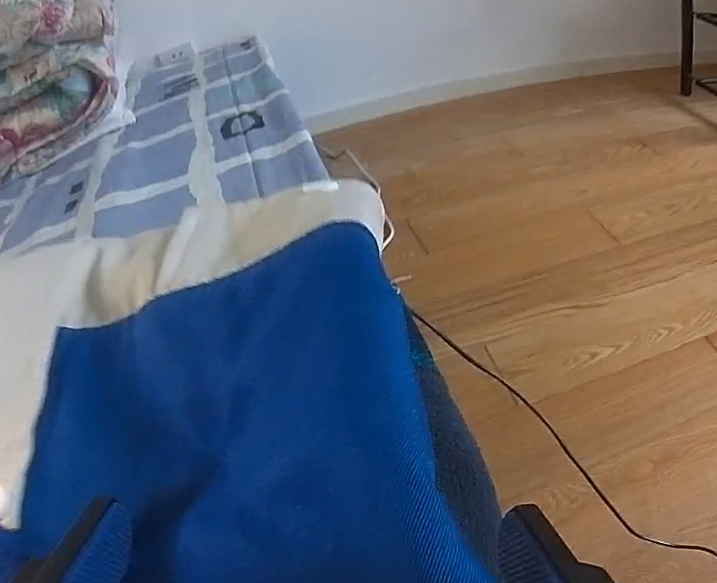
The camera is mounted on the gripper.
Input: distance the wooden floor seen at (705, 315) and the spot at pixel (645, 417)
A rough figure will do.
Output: about 232 mm
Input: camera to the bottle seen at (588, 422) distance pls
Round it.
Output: This photo doesn't show any bottle.
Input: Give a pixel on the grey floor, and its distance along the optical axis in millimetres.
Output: I can't find the grey floor in this picture.
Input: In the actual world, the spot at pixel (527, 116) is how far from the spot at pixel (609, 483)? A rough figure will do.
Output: about 1032 mm
